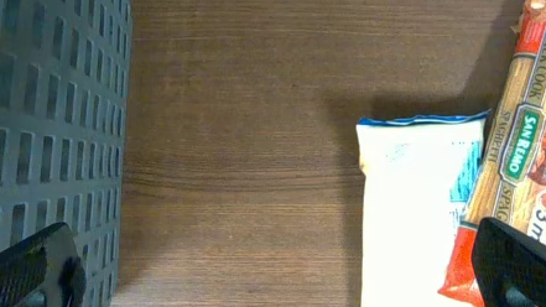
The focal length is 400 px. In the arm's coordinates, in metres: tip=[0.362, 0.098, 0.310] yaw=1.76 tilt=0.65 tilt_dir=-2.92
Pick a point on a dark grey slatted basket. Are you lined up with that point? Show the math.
Dark grey slatted basket: pixel (26, 144)
Going straight down, the gripper lands at: (283, 194)
Error right in the picture: about -0.129 m
Error up in the picture: about 0.031 m
Picture right, in the arm's axes = (cos(yaw), sin(yaw)) = (cos(1.76), sin(1.76)) = (-0.188, 0.982)
Picture up, in the arm's axes = (-sin(yaw), cos(yaw)) = (-0.982, -0.188)
Move = error right * picture right + error up * picture up = -0.129 * (-0.188, 0.982) + 0.031 * (-0.982, -0.188) = (-0.006, -0.133) m
Goal = tip + move = (0.362, 0.098) + (-0.006, -0.133) = (0.356, -0.035) m
Distance to move = sqrt((-0.006)^2 + (-0.133)^2) = 0.133 m
Lined up (within 0.02 m)? 0.133 >= 0.02, so no
